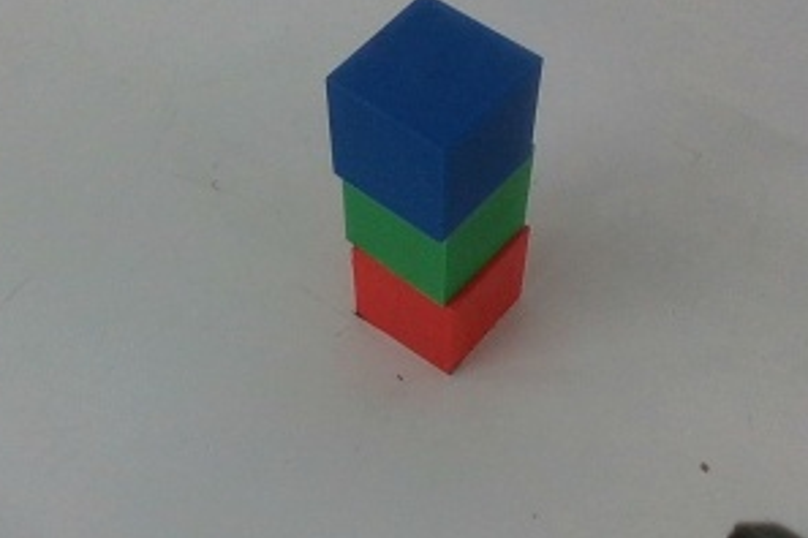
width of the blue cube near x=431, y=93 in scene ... 70 millimetres.
